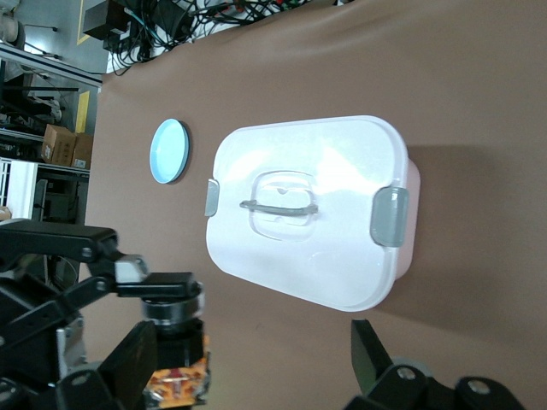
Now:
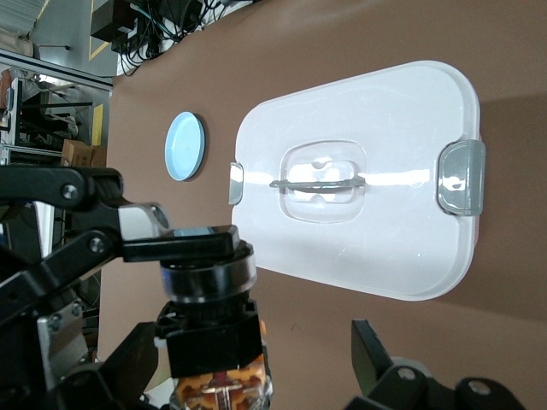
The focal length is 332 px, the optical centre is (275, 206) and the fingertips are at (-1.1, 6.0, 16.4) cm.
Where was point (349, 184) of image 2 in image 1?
[304, 211]
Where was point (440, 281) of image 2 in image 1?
[368, 297]
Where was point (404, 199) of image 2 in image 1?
[346, 228]
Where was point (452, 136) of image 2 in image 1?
[384, 182]
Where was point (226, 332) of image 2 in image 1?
[181, 343]
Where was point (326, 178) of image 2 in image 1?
[287, 204]
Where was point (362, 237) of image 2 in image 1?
[312, 256]
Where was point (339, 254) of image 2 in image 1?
[294, 268]
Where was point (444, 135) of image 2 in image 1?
[379, 180]
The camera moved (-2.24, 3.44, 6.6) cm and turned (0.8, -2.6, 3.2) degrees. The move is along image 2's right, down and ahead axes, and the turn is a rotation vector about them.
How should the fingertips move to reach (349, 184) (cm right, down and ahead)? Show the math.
Same point in image 1: (304, 211)
Lens distortion: small
With the camera's turn undone = (304, 211) rotated by (-0.8, 2.6, -3.2) degrees = (320, 214)
Shift in y = 214 - 184 = 30 px
Pixels from centre = 214 - 206 = 8 px
Depth = (focal length * move down - pixels from centre * move ahead) / shift = (332 * 3.44 - 8 * 6.6) / 30 = (1142.08 - 52.8) / 30 = 1089.28 / 30 = 36.3 cm
Right of the camera = (x - centre x) * depth / focal length = (349 - 275) * 36.3 / 332 = 8.1 cm
Down from the camera = (y - centre y) * depth / focal length = (184 - 206) * 36.3 / 332 = -2.4 cm
Offset = (right, down, depth) - fingertips = (8.1, -2.4, 36.3) - (-1.1, 6.0, 16.4) = (9.2, -8.4, 19.9) cm
If I closed now, would that point be between the fingertips? no
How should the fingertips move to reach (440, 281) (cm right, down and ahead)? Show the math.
Same point in image 1: (368, 297)
Lens distortion: small
With the camera's turn undone = (368, 297) rotated by (-0.8, 2.6, -3.2) degrees = (390, 297)
Shift in x = 390 - 440 = -50 px
Pixels from centre = 390 - 275 = 115 px
Depth = (focal length * move right - pixels from centre * move ahead) / shift = (332 * (-2.24) - 115 * 6.6) / (-50) = (-743.68 - 759) / (-50) = -1502.68 / (-50) = 30.1 cm
Right of the camera ≈ 15.2 cm
Down from the camera ≈ 6.9 cm
Offset = (right, down, depth) - fingertips = (15.2, 6.9, 30.1) - (-1.1, 6.0, 16.4) = (16.3, 0.9, 13.7) cm
If I closed now, would that point be between the fingertips? no
